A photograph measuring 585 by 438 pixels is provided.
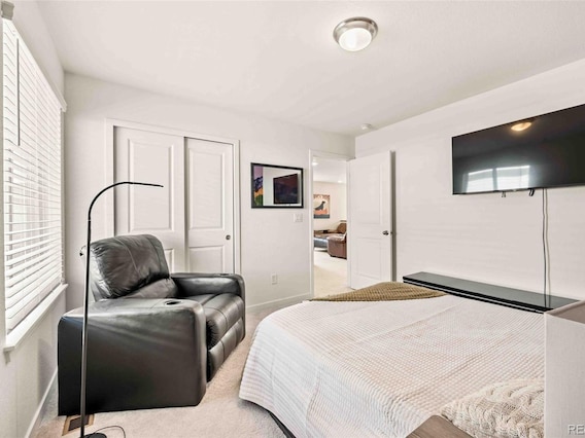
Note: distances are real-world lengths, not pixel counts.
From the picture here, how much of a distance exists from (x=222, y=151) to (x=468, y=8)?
8.29 ft

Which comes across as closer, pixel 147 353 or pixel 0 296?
pixel 0 296

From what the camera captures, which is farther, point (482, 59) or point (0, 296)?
point (482, 59)

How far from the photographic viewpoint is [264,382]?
1.49m

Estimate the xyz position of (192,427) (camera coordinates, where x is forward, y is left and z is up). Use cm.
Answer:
(156, 53, -111)

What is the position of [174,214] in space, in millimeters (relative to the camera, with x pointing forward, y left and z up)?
(3000, 1197, 47)

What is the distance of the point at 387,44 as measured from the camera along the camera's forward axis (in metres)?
2.02

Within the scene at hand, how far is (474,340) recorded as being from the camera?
1.21 m

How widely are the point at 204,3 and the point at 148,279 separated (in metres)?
1.91

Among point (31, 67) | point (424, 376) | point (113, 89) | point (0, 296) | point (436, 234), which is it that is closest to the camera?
point (424, 376)

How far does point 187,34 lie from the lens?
1.98 metres

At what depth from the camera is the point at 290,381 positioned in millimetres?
1266

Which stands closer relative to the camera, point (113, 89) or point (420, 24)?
point (420, 24)

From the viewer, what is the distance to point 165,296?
2301 mm

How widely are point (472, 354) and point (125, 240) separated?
2308 mm

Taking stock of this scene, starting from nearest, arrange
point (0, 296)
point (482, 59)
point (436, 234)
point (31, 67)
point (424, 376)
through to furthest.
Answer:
point (424, 376) → point (0, 296) → point (31, 67) → point (482, 59) → point (436, 234)

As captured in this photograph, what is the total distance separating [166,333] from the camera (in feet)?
5.50

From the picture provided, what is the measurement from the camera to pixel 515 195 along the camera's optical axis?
2568 millimetres

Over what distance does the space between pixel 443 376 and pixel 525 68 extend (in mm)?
2675

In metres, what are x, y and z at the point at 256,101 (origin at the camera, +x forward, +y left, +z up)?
(3.06, 0.37, 1.24)

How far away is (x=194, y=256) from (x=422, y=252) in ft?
8.61

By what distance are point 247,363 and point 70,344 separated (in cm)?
101

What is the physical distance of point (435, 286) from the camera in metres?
2.80
